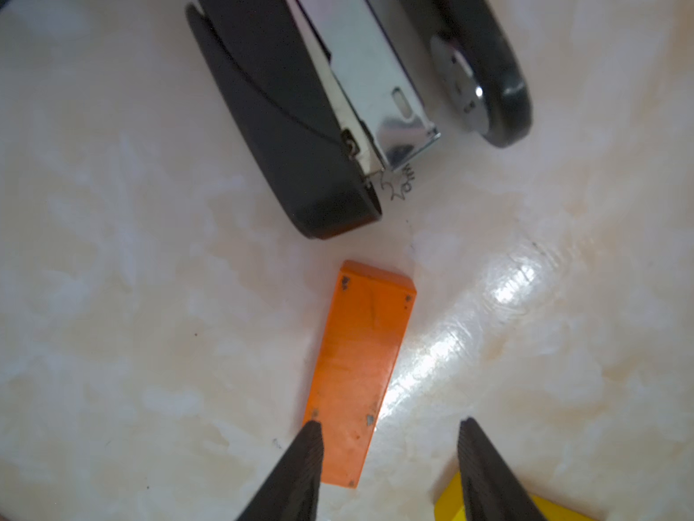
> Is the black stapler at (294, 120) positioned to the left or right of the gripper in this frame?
left
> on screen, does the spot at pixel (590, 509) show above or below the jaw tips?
below
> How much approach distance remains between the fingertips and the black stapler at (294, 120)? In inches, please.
0.9 in
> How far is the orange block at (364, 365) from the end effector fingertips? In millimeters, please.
25 mm
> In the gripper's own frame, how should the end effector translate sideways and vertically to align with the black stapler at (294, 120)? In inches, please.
left: 1.0 in, up: 3.3 in
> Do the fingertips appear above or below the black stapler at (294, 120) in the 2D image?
below
